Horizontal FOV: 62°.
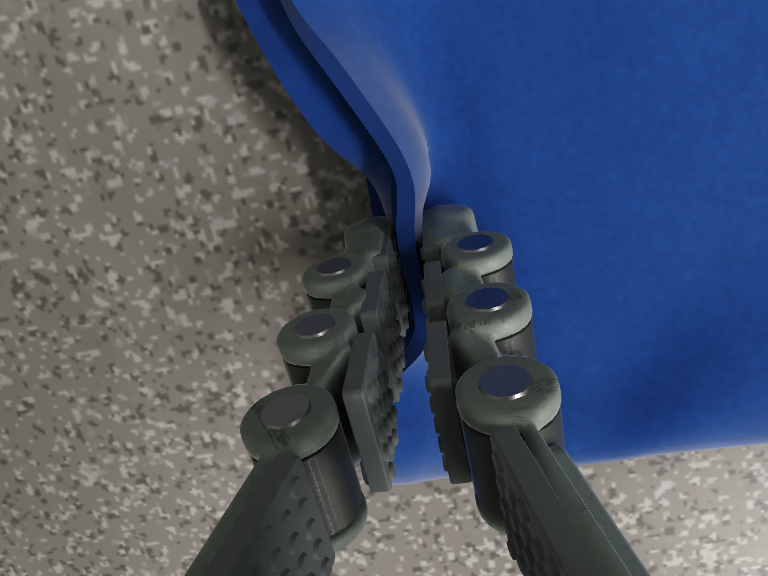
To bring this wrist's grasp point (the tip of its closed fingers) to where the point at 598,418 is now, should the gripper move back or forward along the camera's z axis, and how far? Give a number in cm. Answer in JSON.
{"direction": "forward", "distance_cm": 2.0}

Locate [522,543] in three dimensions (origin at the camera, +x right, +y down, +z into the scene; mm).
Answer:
(18, 33, 82)

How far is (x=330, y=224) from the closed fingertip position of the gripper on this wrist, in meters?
0.043

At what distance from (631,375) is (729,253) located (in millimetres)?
39

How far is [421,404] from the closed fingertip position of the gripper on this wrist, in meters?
0.032

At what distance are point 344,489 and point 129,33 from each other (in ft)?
0.442

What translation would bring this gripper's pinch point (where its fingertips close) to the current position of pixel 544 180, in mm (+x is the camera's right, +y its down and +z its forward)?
(32, -25, 6)

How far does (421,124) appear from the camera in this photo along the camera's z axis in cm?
14.9

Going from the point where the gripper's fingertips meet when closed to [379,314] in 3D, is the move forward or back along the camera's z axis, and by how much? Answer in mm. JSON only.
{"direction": "back", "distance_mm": 29}

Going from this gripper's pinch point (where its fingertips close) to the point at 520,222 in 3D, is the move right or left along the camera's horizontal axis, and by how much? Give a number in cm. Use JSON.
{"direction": "right", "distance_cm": 2.7}

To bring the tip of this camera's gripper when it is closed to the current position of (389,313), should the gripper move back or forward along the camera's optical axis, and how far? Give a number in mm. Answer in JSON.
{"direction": "back", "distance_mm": 22}

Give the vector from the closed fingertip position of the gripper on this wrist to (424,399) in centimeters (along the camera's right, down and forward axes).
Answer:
(0.3, 2.9, 1.0)

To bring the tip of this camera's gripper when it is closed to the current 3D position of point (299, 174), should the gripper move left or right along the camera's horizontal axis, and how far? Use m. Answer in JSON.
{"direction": "left", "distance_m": 0.031}

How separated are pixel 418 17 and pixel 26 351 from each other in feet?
0.515

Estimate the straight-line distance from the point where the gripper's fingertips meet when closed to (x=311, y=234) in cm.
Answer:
4.7

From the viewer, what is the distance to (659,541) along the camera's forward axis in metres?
0.215

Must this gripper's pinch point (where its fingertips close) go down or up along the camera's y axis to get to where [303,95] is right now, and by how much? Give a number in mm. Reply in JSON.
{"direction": "up", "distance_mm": 42}

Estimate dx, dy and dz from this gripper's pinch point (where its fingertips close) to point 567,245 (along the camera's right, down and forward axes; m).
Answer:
(0.039, -0.010, 0.012)

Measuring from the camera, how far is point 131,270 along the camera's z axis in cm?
19.0

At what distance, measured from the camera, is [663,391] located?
0.167m
